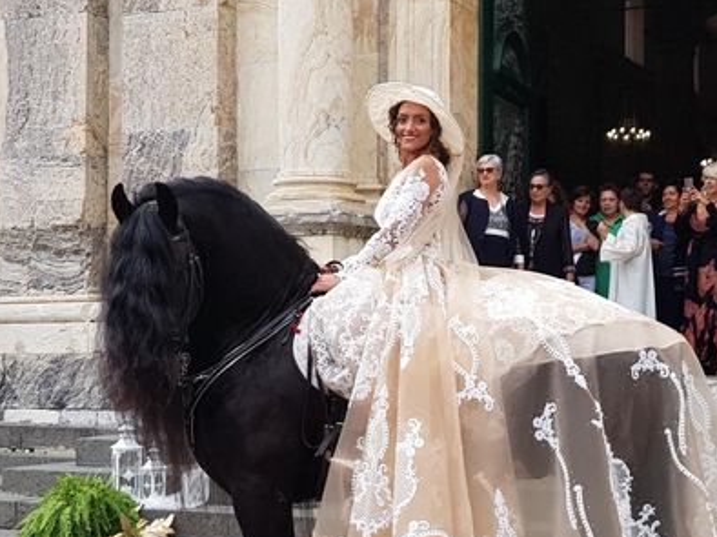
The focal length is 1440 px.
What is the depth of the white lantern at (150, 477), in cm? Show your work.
Opposite edges: (151, 450), (151, 503)
Physical size ≈ 34.4 cm
Size in the image = 503 − 450 = 53 px
Distance from the camera = focal length × physical size / size in the image = 1440 × 34.4 / 53 = 934.6 cm
